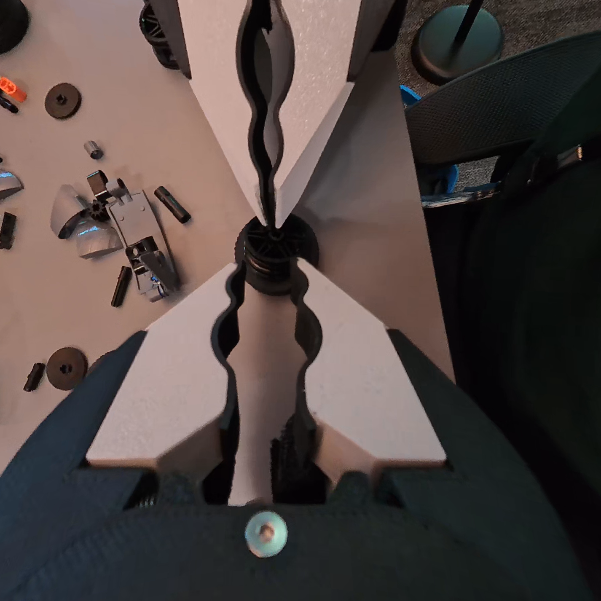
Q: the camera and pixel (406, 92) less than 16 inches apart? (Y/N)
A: N.
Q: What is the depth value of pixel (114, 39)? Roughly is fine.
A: The camera is 8 inches from pixel (114, 39).
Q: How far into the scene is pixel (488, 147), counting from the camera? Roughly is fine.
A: Pixel (488, 147) sits about 14 inches away.
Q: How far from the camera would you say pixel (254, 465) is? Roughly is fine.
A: Approximately 7 inches.
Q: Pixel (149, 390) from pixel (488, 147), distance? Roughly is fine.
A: Best guess: 15 inches.
